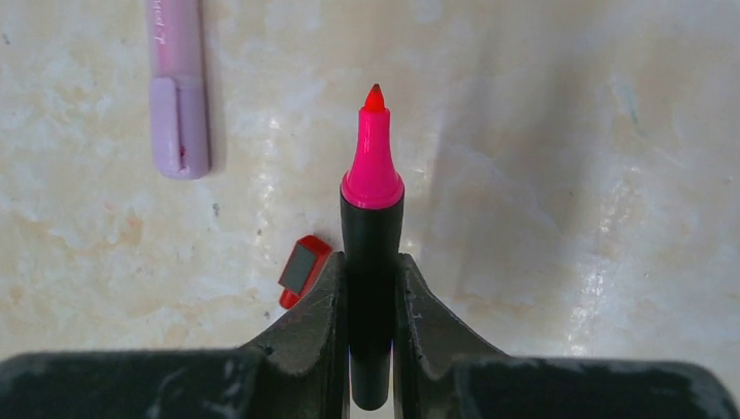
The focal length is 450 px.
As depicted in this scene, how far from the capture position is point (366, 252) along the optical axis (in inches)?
4.47

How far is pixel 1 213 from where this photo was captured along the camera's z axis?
0.904ft

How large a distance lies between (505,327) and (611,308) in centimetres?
4.0

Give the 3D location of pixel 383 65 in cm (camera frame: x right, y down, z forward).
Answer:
(0.5, -5.7, 17.4)

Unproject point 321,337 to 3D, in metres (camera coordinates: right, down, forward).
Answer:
(-0.009, 0.023, 0.081)

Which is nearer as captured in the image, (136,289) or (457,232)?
(457,232)

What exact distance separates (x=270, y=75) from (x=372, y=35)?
0.049 m

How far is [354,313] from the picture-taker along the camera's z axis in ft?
0.306

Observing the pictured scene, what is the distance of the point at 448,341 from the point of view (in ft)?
0.257

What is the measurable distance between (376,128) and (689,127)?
4.46 inches

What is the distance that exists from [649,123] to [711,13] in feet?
0.122

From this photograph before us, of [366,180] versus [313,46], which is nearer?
[366,180]

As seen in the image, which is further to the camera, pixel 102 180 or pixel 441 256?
pixel 102 180

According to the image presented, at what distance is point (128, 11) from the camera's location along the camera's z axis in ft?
0.702

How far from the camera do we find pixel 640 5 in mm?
140

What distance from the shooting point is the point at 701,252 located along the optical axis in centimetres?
14.7

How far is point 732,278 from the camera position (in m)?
0.145

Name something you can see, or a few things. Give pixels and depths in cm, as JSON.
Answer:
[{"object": "lilac highlighter", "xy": [175, 63], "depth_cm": 19.3}, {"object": "black pen", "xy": [370, 228], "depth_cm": 10.9}, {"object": "red cap", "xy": [304, 268], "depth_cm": 19.1}]
